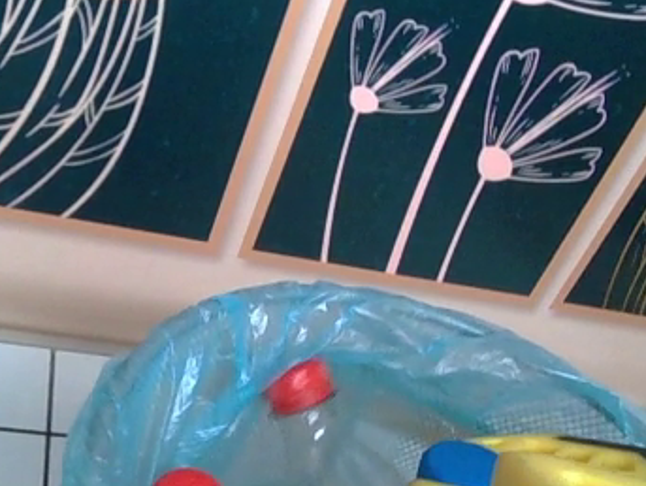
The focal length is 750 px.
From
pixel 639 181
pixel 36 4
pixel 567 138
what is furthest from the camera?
pixel 639 181

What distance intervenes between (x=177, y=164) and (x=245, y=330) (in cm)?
33.4

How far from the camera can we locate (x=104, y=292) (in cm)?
67.6

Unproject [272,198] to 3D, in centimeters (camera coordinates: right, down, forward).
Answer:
(-4.6, -4.0, 66.7)

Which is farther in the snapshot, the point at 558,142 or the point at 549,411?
the point at 558,142

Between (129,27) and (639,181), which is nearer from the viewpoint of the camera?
(129,27)

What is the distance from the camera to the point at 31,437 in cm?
55.6

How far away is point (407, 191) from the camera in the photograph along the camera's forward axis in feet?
2.296

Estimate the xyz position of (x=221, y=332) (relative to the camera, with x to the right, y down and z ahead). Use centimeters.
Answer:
(-4.3, 3.7, 31.1)

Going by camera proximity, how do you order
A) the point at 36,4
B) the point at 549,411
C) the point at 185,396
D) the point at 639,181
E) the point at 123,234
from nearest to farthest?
the point at 185,396 → the point at 549,411 → the point at 36,4 → the point at 123,234 → the point at 639,181

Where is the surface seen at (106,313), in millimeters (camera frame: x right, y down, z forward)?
(-205, 67, 689)

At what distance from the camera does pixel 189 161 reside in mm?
624

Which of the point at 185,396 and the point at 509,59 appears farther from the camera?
the point at 509,59

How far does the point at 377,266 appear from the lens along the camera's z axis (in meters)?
0.742

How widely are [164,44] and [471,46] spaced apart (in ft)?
0.833

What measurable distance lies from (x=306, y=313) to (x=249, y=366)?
0.034 metres

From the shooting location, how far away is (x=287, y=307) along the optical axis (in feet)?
1.077

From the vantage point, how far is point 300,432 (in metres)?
0.328

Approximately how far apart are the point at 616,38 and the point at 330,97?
0.250 metres

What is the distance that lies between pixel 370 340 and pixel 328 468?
5.8cm

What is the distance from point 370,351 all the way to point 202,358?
0.258ft

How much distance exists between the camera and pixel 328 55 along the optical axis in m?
0.604

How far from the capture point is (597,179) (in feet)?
2.460
